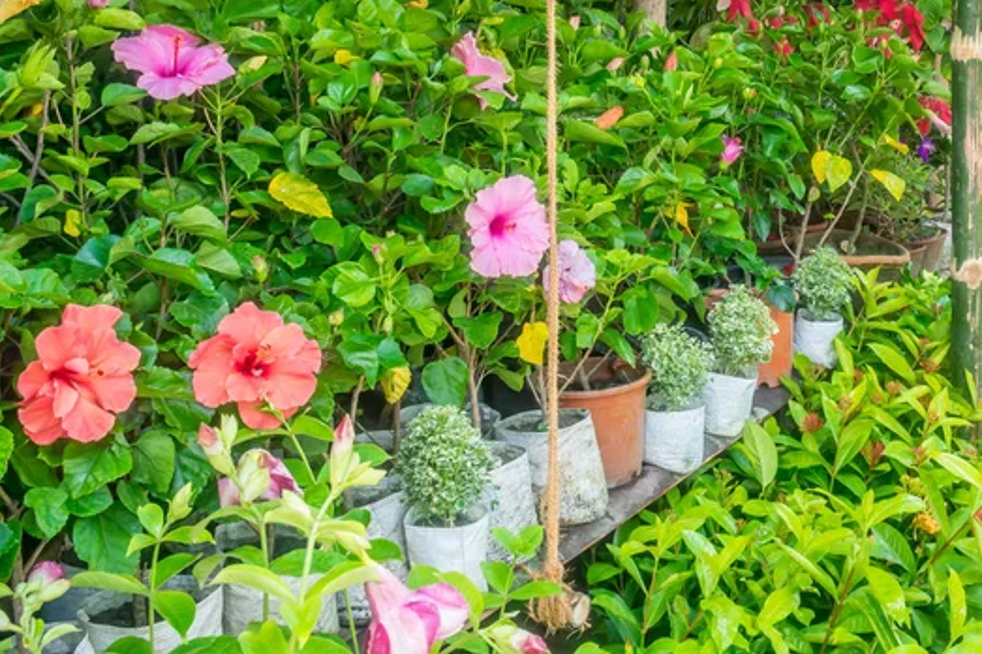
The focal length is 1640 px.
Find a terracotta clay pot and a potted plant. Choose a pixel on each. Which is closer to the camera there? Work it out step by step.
Terracotta clay pot: at (616, 423), depth: about 224.8 cm
Potted plant: at (445, 491), depth: about 186.7 cm
Compare the depths: 186.7 < 224.8
Answer: potted plant
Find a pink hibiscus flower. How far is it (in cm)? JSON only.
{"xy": [77, 378], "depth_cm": 156.1}
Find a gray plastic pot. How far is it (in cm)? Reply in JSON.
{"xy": [571, 461], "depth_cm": 209.4}
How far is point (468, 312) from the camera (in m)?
2.085
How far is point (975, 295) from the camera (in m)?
2.604
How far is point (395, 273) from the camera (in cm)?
190.2
